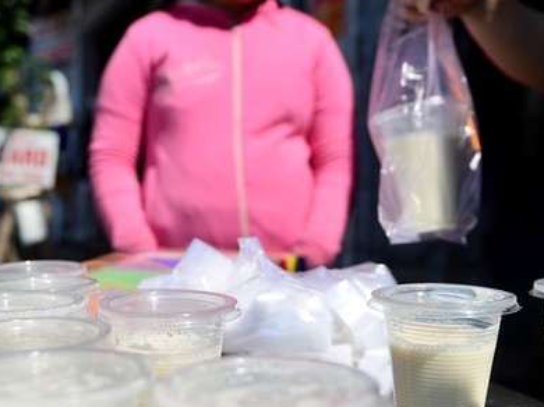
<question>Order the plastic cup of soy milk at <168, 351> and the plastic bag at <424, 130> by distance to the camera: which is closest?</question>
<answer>plastic cup of soy milk</answer>
